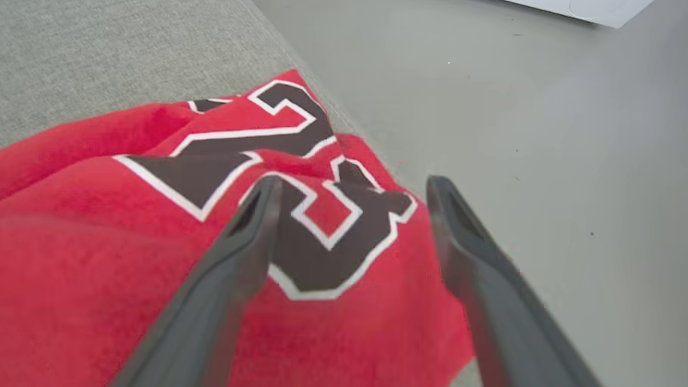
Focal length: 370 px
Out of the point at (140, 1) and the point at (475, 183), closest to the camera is the point at (140, 1).
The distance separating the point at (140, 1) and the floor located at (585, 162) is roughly 640mm.
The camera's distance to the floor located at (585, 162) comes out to 582mm.
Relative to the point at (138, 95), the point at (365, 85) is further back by 401mm.
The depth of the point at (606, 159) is 592mm.
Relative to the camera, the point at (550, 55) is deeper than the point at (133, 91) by 495mm.
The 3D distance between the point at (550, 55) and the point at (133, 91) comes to 717mm.
